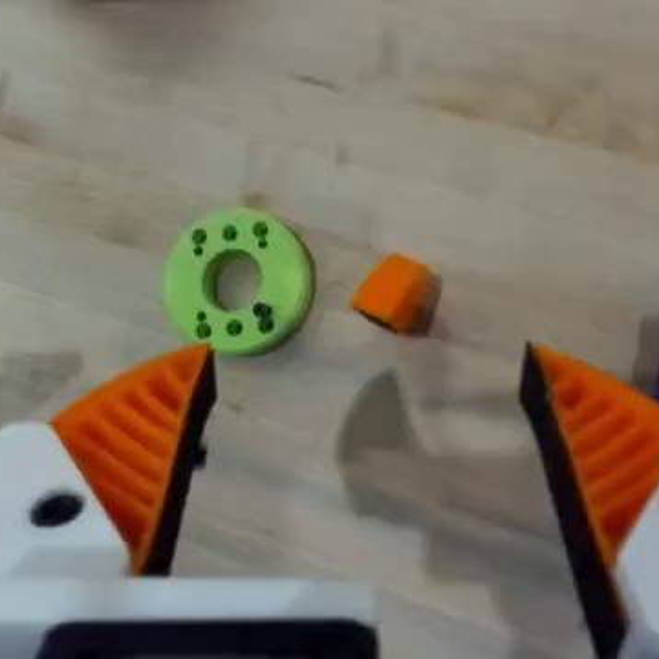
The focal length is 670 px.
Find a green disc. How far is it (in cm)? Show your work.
Pixel: (237, 231)
Endpoints: (163, 281), (312, 281)
Size in pixels = 312 − 163 = 149 px
Actual size ≈ 9.1 cm
Depth = focal length × actual size / size in pixels = 670 × 9.1 / 149 = 40.9 cm
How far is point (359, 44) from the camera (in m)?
0.425
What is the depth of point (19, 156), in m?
0.453
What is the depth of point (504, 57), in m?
0.410
